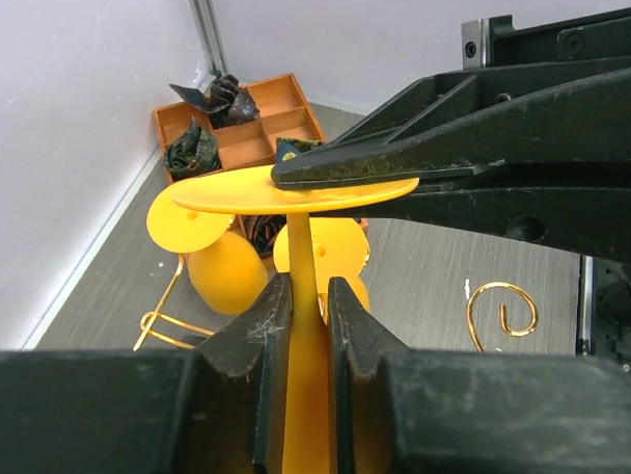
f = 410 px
the surface at (306, 436) camera range - 12.2 cm
the surface at (46, 131) depth from viewpoint - 51.3 cm
depth at the surface at (72, 210) - 59.0 cm
